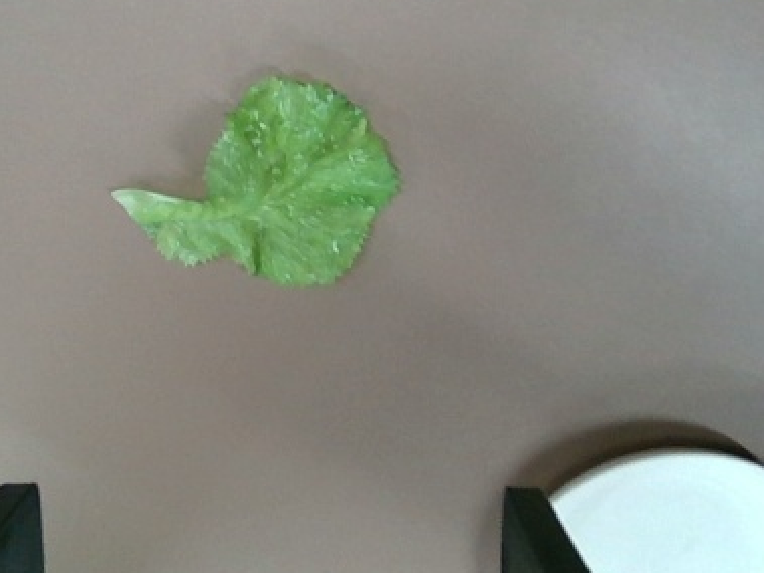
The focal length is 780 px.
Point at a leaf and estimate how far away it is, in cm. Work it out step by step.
Location: (303, 176)
Opposite edges: (187, 264), (370, 125)
Apparent span = sqrt((370 - 187)^2 + (264 - 125)^2) = 230 px
Physical span: about 14.6 cm
Depth = focal length * physical span / apparent span = 780 * 14.6 / 230 = 49.5 cm
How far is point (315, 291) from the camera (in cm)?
50.8
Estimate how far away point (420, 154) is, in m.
0.47
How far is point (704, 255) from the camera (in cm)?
48.9
